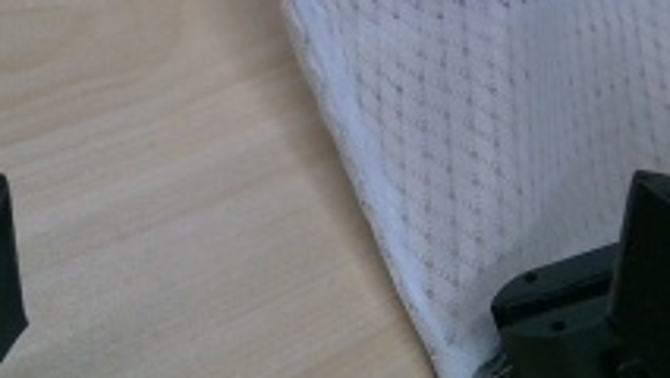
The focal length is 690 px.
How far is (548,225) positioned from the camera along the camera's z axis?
205 mm

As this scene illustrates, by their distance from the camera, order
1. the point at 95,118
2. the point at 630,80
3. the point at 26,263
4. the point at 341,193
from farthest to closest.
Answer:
1. the point at 630,80
2. the point at 341,193
3. the point at 95,118
4. the point at 26,263

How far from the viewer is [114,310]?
145 mm

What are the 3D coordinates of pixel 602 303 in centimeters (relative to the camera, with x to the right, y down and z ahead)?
(5.7, 2.5, 15.8)

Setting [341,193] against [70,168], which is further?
[341,193]

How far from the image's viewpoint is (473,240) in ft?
0.617

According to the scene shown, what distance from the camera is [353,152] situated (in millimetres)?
182

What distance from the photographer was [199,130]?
172 millimetres

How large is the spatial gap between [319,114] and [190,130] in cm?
3.7

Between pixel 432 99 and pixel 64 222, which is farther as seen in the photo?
pixel 432 99

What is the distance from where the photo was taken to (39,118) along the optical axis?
155mm

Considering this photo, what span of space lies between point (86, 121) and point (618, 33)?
0.614 ft

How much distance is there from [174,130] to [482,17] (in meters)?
0.110

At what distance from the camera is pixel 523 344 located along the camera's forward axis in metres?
0.156

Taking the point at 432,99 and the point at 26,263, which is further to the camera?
the point at 432,99

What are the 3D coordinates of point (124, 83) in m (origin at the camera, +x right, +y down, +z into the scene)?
(-0.054, -0.027, 0.168)

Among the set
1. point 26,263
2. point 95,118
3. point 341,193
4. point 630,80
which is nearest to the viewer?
point 26,263

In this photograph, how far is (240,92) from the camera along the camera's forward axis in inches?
7.18

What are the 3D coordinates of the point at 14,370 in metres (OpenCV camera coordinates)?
(-0.064, 0.036, 0.131)

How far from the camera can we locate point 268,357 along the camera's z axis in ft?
0.512

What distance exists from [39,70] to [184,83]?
0.120 ft

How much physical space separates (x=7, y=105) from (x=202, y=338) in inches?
2.80

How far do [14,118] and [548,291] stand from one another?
0.131 meters
